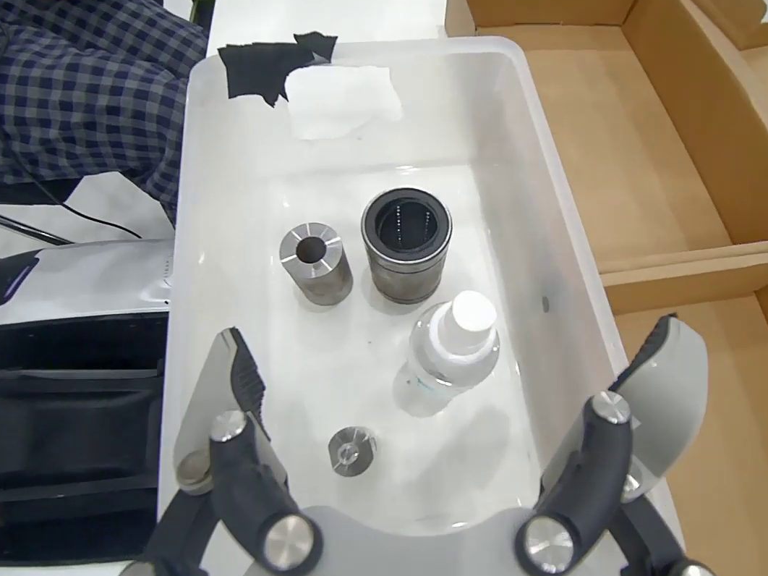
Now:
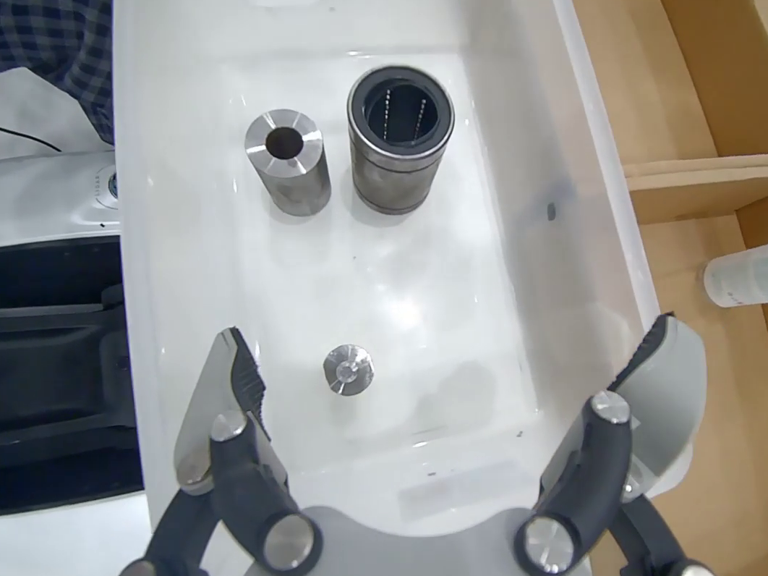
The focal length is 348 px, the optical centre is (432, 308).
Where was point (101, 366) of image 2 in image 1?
[147, 429]
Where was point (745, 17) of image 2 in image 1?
[739, 110]
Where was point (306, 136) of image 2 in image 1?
[329, 243]
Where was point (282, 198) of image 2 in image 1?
[308, 292]
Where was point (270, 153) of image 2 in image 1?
[298, 258]
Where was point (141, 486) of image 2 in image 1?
hidden
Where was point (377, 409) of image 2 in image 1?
[380, 492]
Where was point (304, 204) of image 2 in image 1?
[326, 296]
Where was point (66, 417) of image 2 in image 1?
[109, 477]
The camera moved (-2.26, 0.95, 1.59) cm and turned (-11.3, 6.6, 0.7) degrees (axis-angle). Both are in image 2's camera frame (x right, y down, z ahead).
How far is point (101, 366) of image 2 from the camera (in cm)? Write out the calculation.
Same point in image 1: (147, 429)
Lens distortion: too large to triangulate
Depth ≈ 45.8 cm
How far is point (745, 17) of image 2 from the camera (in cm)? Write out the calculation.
Same point in image 1: (739, 110)
Lens distortion: too large to triangulate
Depth ≈ 23.7 cm
